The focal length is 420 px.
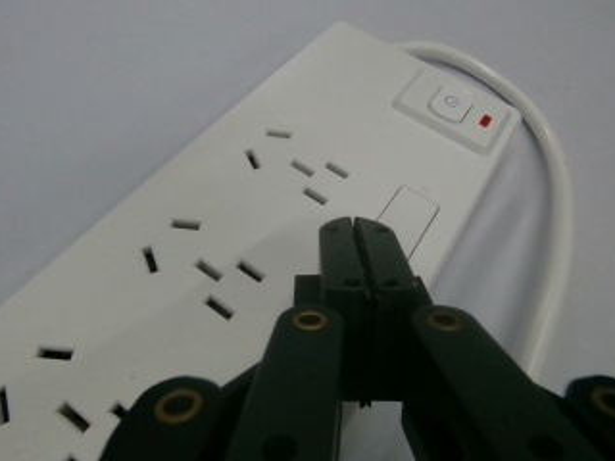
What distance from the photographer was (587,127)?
7.61 inches

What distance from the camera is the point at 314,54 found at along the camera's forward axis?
0.162 m

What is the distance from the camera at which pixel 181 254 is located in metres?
0.113

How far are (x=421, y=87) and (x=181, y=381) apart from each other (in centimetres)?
13.6

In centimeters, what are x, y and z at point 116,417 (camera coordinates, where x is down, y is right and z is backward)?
(4.1, -4.2, -9.2)

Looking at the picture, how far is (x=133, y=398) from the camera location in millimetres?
94

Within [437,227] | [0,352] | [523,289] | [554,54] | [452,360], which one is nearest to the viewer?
[452,360]

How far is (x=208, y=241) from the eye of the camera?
0.116 meters

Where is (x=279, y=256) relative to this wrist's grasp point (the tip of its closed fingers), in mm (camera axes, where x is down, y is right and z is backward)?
(0, -18, -2)

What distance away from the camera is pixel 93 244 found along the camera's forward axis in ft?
0.367

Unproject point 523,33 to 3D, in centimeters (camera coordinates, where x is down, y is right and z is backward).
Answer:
(-10.8, 11.9, -22.7)

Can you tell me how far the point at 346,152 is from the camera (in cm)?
13.7

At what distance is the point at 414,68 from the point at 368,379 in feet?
0.423

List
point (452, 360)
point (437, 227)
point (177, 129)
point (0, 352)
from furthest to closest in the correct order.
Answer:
1. point (177, 129)
2. point (437, 227)
3. point (0, 352)
4. point (452, 360)

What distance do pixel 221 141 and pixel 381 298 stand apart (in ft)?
0.271

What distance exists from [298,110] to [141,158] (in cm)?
6.3

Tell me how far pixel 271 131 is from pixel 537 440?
0.114 metres

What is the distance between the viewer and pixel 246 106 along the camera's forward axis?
0.472 ft

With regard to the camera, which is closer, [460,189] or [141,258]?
[141,258]

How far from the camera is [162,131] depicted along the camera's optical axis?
0.166 metres

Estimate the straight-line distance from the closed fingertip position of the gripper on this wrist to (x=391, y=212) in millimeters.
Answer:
24

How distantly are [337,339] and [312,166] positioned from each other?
3.01 inches

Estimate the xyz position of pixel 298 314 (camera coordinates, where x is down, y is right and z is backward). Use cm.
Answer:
(1.5, -0.2, -7.3)

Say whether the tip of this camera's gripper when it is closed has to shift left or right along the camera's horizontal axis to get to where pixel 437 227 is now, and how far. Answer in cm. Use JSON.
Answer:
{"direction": "right", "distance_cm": 2.9}

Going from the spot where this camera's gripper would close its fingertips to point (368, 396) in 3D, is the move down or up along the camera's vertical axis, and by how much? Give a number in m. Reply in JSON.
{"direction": "down", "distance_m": 0.024}

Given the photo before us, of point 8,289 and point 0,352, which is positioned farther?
point 8,289

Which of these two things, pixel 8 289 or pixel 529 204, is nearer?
pixel 8 289
